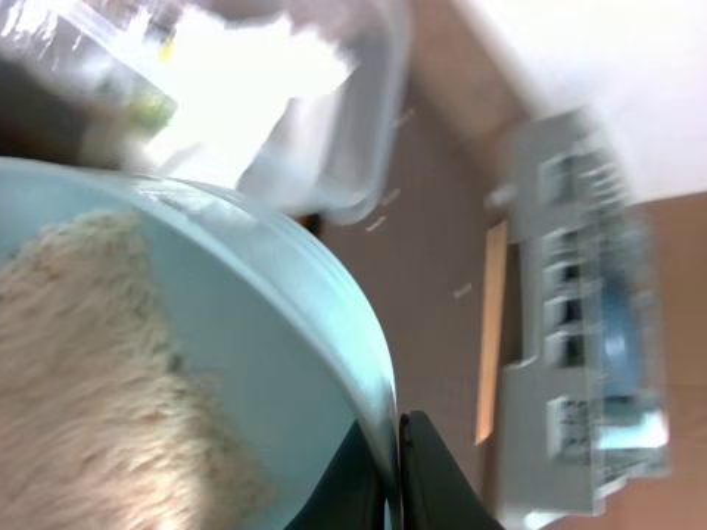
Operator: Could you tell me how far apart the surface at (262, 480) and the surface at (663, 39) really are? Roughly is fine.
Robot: About 72 centimetres.
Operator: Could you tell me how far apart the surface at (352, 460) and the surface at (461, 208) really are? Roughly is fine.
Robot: About 45 centimetres.
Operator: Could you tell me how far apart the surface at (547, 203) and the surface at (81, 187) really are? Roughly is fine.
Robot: About 54 centimetres.
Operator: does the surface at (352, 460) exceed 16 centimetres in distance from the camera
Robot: No
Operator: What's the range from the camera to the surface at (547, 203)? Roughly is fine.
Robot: About 55 centimetres.
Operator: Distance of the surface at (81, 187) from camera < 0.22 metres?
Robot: Yes
